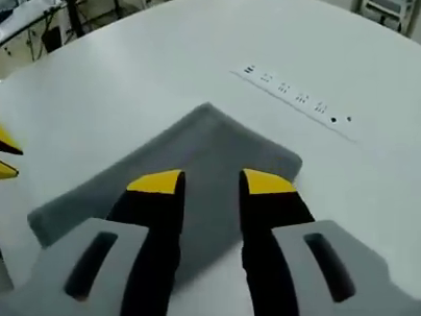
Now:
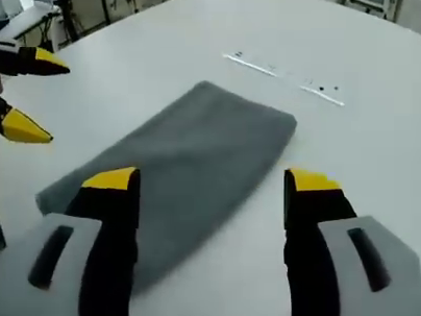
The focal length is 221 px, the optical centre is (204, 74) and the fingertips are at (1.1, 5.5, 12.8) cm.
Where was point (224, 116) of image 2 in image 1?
[224, 147]
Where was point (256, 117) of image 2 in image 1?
[258, 151]
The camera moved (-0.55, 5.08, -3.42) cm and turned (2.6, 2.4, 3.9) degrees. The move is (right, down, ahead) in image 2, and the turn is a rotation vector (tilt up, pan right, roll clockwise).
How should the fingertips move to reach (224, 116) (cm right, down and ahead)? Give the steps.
Match in image 1: (224, 147)
Lens distortion: small
Without the rotation = (224, 147) rotated by (-2.6, -2.4, -3.9) degrees = (220, 157)
Shift in y = 157 − 116 = 41 px
Pixels from centre = 157 − 74 = 83 px
Depth = (focal length × move down − pixels from centre × move ahead) ÷ shift = (221 × 5.08 − 83 × (-3.42)) ÷ 41 = (1122.68 − (-283.86)) ÷ 41 = 1406.54 ÷ 41 = 34.3 cm
Right of the camera = (x − centre x) × depth ÷ focal length = (224 − 204) × 34.3 ÷ 221 = 3.1 cm
Down from the camera = (y − centre y) × depth ÷ focal length = (116 − 74) × 34.3 ÷ 221 = 6.5 cm
From the fingertips = (right, down, depth) − fingertips = (3.1, 6.5, 34.3) − (1.1, 5.5, 12.8) = (2.0, 1.0, 21.5) cm
Is that point where the fingertips would close? no
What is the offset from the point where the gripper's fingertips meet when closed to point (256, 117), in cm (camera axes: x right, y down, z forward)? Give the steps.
Match in image 1: (258, 151)
Lens distortion: too large to triangulate
Estimated depth ≈ 34.1 cm
Right of the camera ≈ 8.4 cm
Down from the camera ≈ 6.8 cm
From the fingertips = (right, down, depth) − fingertips = (8.4, 6.8, 34.1) − (1.1, 5.5, 12.8) = (7.3, 1.3, 21.3) cm
Is that point where the fingertips would close? no
